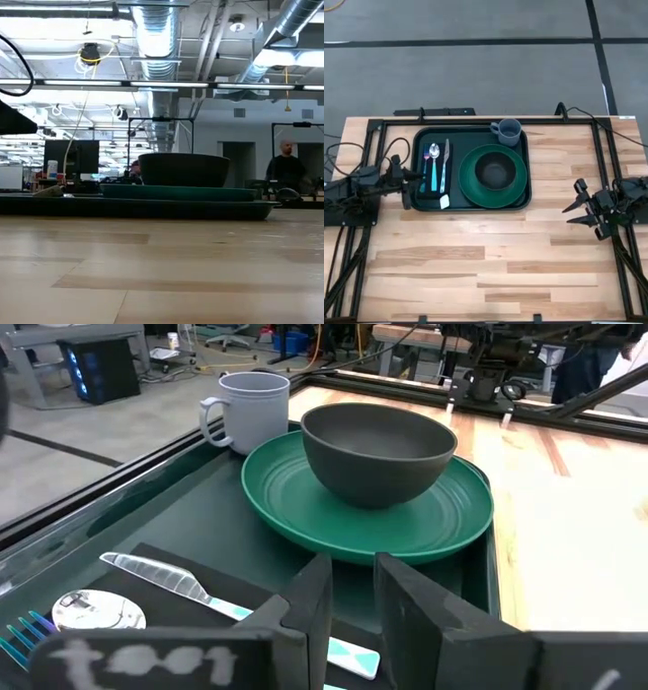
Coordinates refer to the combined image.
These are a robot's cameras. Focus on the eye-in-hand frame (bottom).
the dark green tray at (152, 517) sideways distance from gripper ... left 18 cm
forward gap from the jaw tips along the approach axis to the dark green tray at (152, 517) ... 20 cm
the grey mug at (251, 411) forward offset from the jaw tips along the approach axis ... 32 cm
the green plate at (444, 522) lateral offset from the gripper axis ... right 11 cm
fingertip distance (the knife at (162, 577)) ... 20 cm
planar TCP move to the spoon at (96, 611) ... left 16 cm; down 8 cm
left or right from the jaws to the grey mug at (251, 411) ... left
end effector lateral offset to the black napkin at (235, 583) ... left 8 cm
